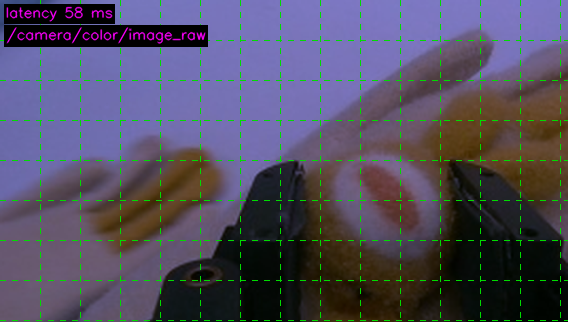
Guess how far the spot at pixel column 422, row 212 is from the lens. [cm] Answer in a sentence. Seen from the camera, the spot at pixel column 422, row 212 lies at a depth of 9 cm.
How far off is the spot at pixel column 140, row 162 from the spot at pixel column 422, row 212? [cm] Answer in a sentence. Measured point to point, the spot at pixel column 422, row 212 and the spot at pixel column 140, row 162 are 21 cm apart.
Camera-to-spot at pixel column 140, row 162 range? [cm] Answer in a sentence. The distance from the camera to the spot at pixel column 140, row 162 is 27 cm.
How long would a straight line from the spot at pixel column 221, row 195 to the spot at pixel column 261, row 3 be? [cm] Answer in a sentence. The estimated distance from the spot at pixel column 261, row 3 to the spot at pixel column 221, row 195 is 18 cm.
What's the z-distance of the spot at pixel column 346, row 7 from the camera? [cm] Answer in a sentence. The distance from the camera to the spot at pixel column 346, row 7 is 34 cm.
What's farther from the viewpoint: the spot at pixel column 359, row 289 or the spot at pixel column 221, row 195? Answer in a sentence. Of the two, the spot at pixel column 359, row 289 and the spot at pixel column 221, row 195, the farther is the spot at pixel column 221, row 195.
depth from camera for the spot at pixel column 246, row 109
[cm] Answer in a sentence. The spot at pixel column 246, row 109 has a depth from the camera of 29 cm.
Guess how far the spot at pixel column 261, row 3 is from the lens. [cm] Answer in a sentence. The spot at pixel column 261, row 3 has a depth from the camera of 36 cm.
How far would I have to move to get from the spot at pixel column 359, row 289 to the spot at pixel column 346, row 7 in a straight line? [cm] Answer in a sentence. The estimated distance from the spot at pixel column 346, row 7 to the spot at pixel column 359, row 289 is 29 cm.
